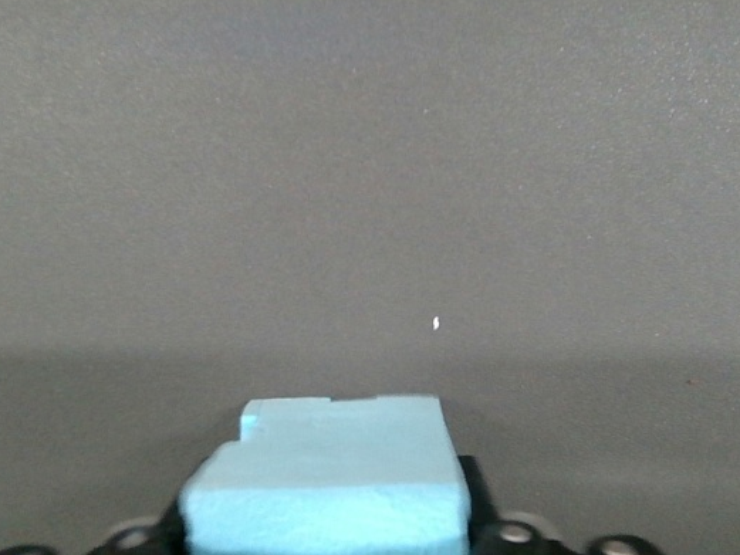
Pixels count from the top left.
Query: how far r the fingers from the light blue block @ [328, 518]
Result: Measured at the fingertips, my distance to the light blue block @ [328, 518] is 2.0 inches.
